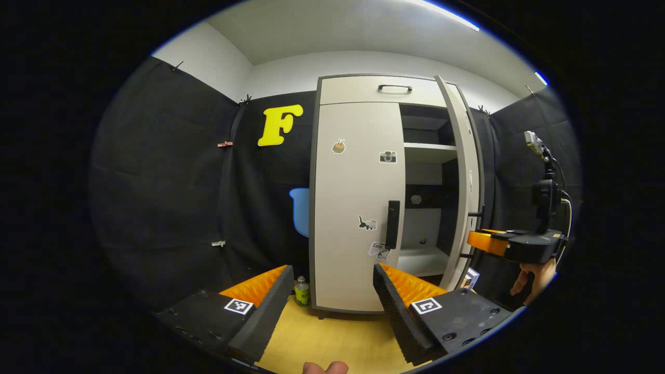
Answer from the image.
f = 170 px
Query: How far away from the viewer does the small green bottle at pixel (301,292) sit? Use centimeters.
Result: Somewhere near 61 cm.
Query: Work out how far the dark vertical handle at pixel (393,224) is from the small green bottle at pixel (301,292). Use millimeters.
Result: roughly 553 mm
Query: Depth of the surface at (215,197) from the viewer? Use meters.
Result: Roughly 0.88 m.
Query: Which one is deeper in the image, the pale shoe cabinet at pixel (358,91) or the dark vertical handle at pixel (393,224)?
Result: The pale shoe cabinet is the more distant one.
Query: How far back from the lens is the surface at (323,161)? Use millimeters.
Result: I'd estimate 481 mm.
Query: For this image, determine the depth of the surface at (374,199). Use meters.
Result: 0.45 m from the camera.
